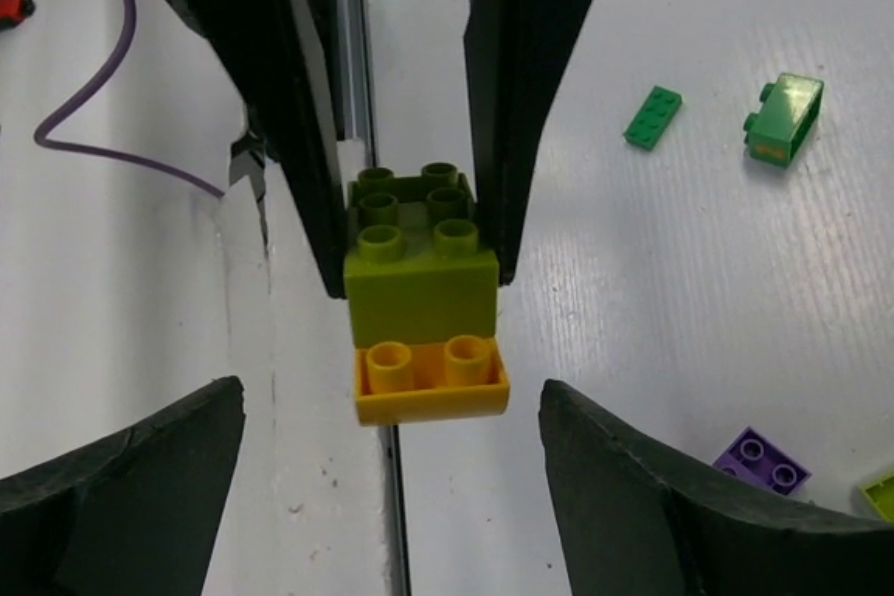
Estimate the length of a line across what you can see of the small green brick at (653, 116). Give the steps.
Real span ≈ 3.3 cm
Endpoints: (635, 145), (670, 91)
Apparent span = √((670 - 635)² + (145 - 91)²) = 64 px
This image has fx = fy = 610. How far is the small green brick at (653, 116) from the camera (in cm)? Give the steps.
Depth = focal length · real span / apparent span = 610 · 3.3 / 64 = 31.5 cm
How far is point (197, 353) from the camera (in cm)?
50.9
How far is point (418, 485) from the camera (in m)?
0.379
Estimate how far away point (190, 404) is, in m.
0.122
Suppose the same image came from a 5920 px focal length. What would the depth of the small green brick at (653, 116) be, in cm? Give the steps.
Depth = focal length · real span / apparent span = 5920 · 3.3 / 64 = 305.2 cm
